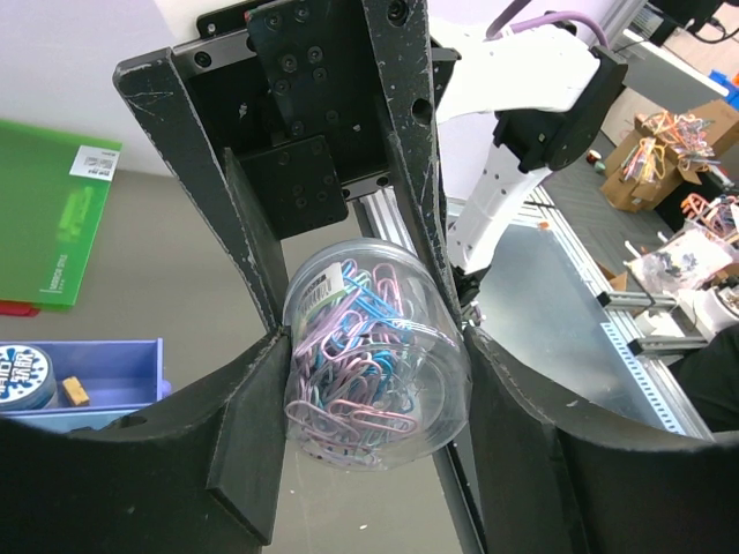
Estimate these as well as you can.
(1) What's the distance to pixel (621, 49) from the camera position in cm?
Solution: Around 97.2 cm.
(2) Depth check: is pixel (286, 432) in front of pixel (701, 24) from the camera's point of view? Reply YES or NO.
Solution: YES.
(3) Next, the distance between pixel (632, 100) and pixel (621, 49). (in cm)
Solution: Around 345.4 cm.
(4) distance from camera to pixel (598, 420) in cm?
Solution: Around 7.1 cm.
(5) Depth comparison between pixel (184, 249) and pixel (632, 142): which is farther?
Solution: Pixel (632, 142).
(6) Quick check: how far is pixel (184, 249) from pixel (286, 432) in cm?
Solution: Around 58.0 cm.
(7) Depth reading at pixel (632, 100) in cm?
Solution: Around 382.5 cm.
(8) Based on this photo, what's the distance between pixel (598, 420) and pixel (632, 142) in cm?
Solution: Around 414.7 cm.
